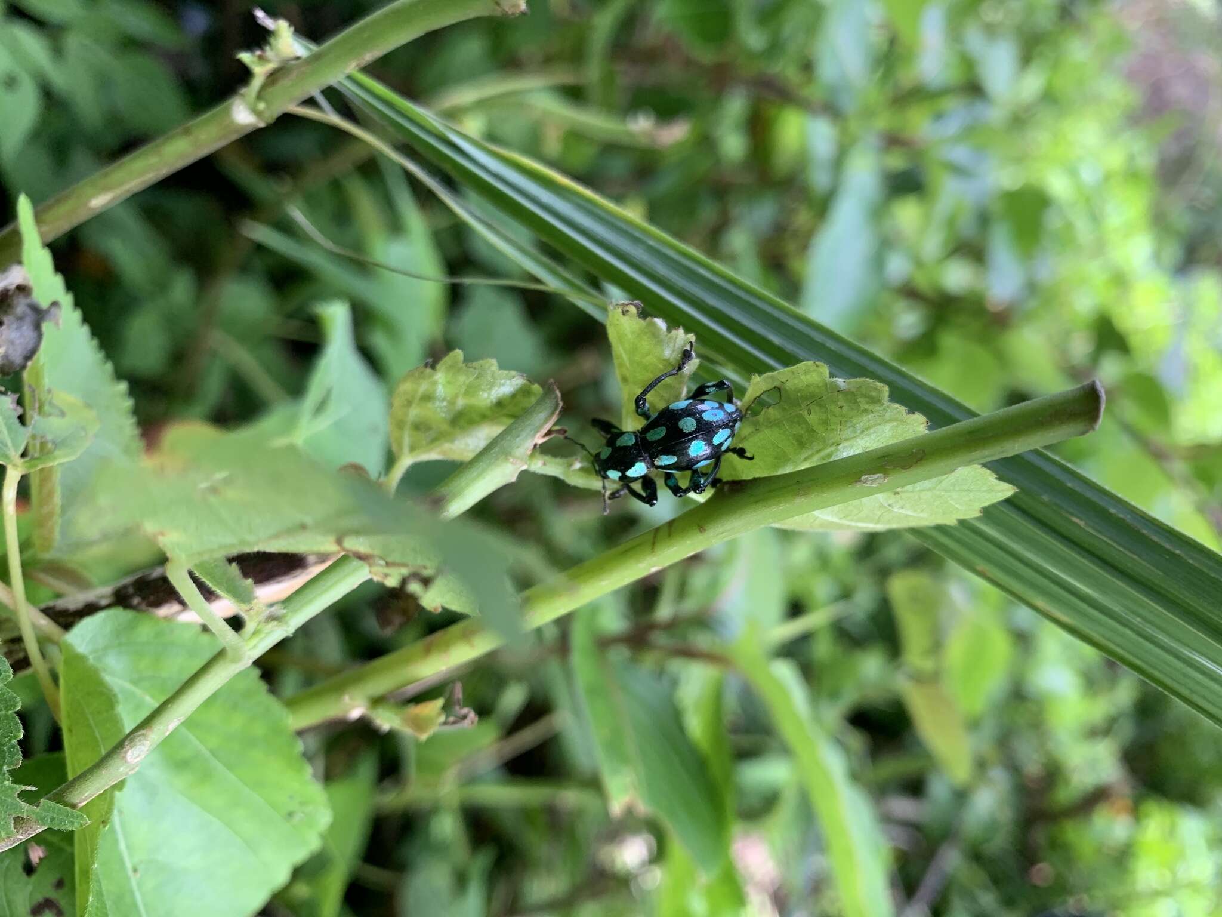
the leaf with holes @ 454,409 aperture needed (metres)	0.01
